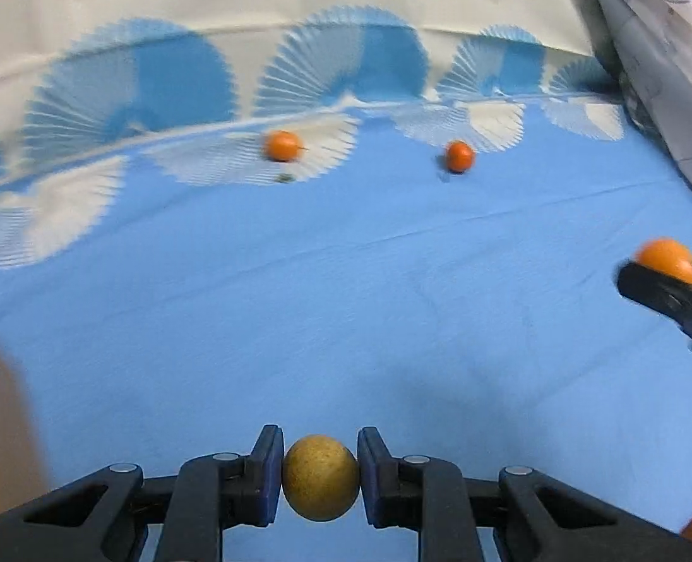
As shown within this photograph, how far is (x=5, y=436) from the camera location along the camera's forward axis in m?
0.232

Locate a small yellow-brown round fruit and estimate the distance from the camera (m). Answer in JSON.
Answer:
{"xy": [320, 477], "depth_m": 0.115}

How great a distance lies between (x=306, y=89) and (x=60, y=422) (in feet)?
1.650

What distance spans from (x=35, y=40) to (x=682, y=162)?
1.039 metres

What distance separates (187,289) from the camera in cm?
40.3

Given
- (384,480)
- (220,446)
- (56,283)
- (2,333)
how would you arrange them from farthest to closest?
(56,283), (2,333), (220,446), (384,480)

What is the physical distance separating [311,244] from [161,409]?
0.214 m

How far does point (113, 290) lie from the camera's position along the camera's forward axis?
0.393 m

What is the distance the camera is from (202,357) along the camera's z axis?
360 millimetres

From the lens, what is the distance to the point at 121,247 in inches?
16.78

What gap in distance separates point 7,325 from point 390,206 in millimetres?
413

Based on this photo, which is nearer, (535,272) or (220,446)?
(220,446)

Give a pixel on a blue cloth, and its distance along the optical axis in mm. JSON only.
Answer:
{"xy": [336, 293], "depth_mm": 421}

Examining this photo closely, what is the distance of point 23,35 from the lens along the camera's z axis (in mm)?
374

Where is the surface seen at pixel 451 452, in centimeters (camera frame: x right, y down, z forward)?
(8.0, 12.7, 33.1)

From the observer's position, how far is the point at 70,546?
5.6cm

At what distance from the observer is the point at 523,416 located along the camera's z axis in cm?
35.6

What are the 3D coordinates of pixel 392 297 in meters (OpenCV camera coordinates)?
(0.042, 0.014, 0.426)
